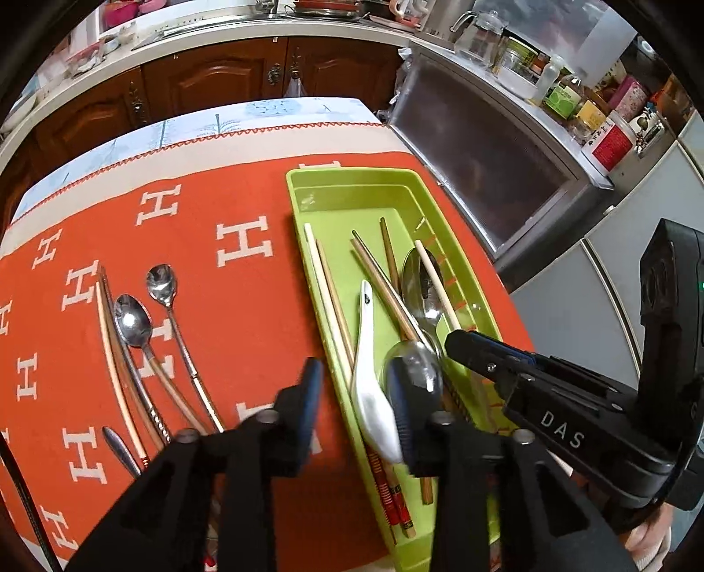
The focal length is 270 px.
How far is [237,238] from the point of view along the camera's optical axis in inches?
8.10

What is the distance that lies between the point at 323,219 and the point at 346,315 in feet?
0.29

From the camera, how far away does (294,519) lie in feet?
0.42

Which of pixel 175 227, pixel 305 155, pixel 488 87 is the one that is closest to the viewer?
pixel 175 227

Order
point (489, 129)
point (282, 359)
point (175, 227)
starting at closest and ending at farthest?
point (282, 359)
point (175, 227)
point (489, 129)

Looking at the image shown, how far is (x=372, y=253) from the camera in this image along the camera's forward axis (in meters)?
0.22

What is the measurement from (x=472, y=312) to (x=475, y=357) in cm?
5.6

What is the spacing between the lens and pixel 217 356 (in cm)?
16.4

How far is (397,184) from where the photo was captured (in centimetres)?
23.0

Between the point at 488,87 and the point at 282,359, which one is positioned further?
the point at 488,87

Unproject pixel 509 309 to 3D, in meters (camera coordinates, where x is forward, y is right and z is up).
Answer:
(0.235, 0.157, -0.011)

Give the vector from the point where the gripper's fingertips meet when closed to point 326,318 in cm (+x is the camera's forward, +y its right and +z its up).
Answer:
(1.5, -1.2, 2.4)

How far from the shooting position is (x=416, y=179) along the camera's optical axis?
219 mm

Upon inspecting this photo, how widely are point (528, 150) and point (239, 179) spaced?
548mm

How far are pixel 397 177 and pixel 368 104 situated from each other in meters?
0.70

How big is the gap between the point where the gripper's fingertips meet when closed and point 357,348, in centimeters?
4.5

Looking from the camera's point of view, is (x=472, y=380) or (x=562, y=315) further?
(x=562, y=315)

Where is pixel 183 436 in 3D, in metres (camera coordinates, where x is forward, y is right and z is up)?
(0.066, -0.053, -0.044)

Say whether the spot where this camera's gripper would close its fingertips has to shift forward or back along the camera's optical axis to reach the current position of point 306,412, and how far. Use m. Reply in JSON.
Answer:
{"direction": "back", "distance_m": 0.044}

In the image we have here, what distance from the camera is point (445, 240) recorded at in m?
0.20

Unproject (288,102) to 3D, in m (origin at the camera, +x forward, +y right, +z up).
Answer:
(0.334, -0.096, 0.306)

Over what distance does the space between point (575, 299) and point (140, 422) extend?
0.69 metres

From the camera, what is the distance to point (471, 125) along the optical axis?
0.51 m

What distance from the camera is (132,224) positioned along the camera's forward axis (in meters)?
0.19

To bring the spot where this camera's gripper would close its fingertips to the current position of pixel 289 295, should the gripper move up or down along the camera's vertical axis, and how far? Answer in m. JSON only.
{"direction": "up", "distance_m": 0.037}

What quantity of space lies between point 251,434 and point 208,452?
0.053 feet

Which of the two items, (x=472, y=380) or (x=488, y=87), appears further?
(x=488, y=87)
